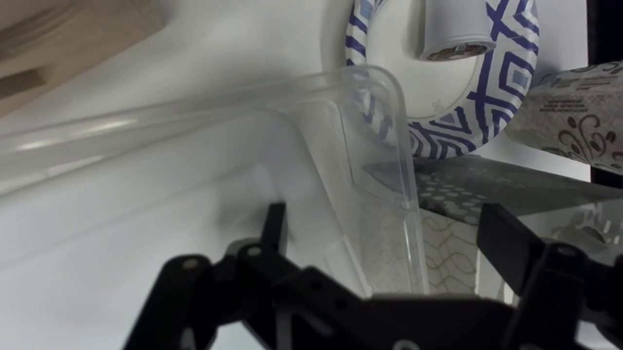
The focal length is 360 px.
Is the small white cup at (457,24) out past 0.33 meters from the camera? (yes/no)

no

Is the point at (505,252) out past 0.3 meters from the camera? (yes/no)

no

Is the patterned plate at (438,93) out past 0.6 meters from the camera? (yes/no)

no

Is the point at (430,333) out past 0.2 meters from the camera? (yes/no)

no

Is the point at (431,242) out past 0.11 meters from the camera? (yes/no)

yes

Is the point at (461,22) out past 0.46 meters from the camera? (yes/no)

no

